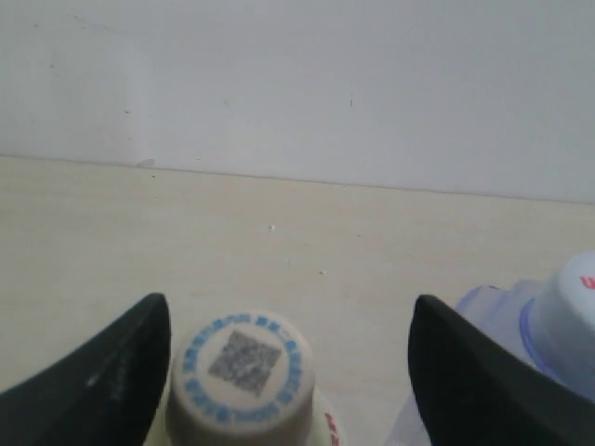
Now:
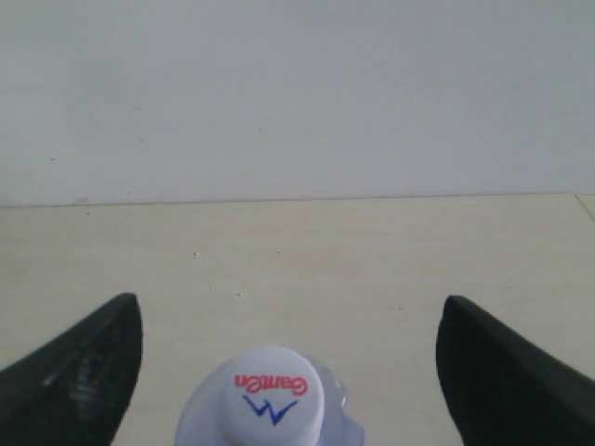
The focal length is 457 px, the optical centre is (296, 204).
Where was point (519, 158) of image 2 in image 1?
out of view
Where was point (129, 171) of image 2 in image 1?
[200, 134]
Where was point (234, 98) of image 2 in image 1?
[329, 63]
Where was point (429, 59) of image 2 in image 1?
[543, 43]
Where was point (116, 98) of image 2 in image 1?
[205, 50]
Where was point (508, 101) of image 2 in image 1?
out of view
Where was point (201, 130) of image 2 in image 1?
[285, 96]
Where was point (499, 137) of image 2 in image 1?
[594, 140]
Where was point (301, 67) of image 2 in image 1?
[408, 37]
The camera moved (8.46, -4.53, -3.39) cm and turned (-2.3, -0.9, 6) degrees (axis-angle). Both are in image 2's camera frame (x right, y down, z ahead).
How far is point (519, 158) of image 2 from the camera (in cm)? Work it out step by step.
Match in image 1: out of view, so can't triangulate
Depth ≈ 52.7 cm
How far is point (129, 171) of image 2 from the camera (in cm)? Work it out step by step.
Match in image 1: (200, 134)
Lens distortion: small
Without the rotation = (200, 134) rotated by (2.3, 0.9, -6) degrees = (199, 126)
Shift in x = 199 − 129 = 70 px
Pixels from centre = 199 − 296 = -97 px
Depth = (focal length × move right − pixels from centre × move ahead) ÷ shift = (457 × 8.46 − (-97) × (-3.39)) ÷ 70 = (3866.22 − 328.83) ÷ 70 = 3537.39 ÷ 70 = 50.5 cm
